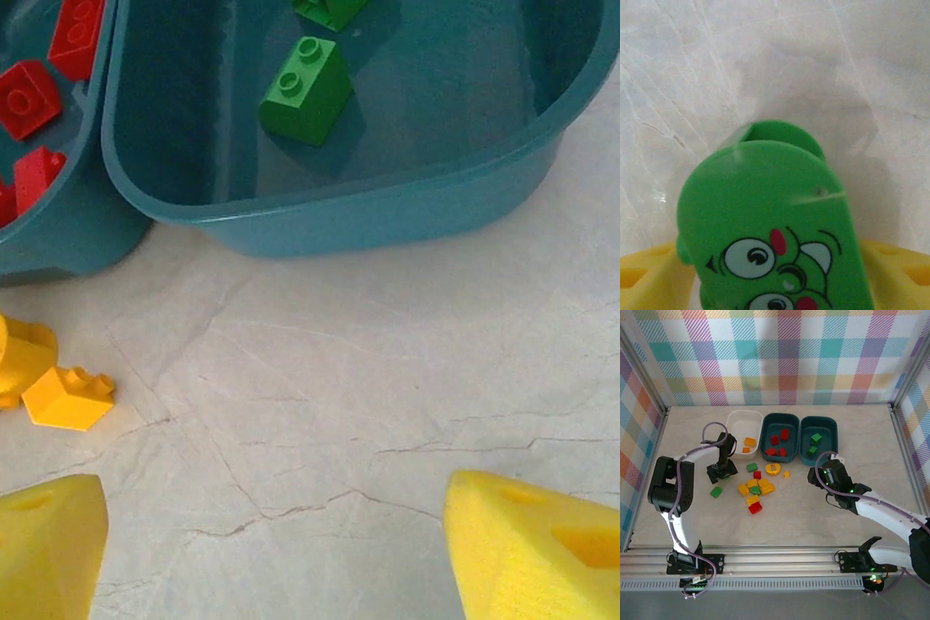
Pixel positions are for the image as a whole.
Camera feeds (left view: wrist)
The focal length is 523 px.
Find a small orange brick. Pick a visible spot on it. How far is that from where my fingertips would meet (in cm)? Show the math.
Where the fingertips would meet: pixel (272, 500), depth ≈ 9.3 cm
Small orange brick: pixel (68, 397), depth ≈ 20.8 cm
Forward = object depth - fingertip depth = 20.8 - 9.3 = 11.5 cm
Right of the fingertips ≈ -8.0 cm
Down from the fingertips ≈ 0.3 cm
Distance = √(forward² + right² + down²) = √(11.5² + (-8.0)² + 0.3²) = 14.0 cm
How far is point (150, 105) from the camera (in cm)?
20.9
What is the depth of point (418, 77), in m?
0.220
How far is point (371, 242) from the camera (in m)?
0.189
